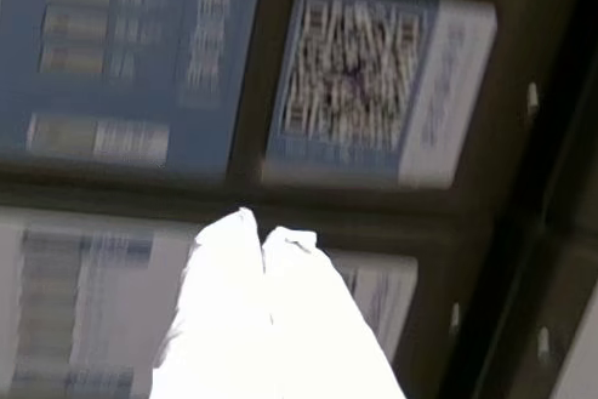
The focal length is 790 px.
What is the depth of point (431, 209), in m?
0.414
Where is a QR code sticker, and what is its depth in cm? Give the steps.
Pixel: (357, 50)
Edges: (340, 143), (364, 0)
Span in the image = √((364 − 340)² + (143 − 0)²) = 145 px
True span ≈ 6.6 cm
Distance = focal length × true span / span in the image = 790 × 6.6 / 145 = 36.0 cm
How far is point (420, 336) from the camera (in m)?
0.456
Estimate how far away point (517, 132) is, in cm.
40.3
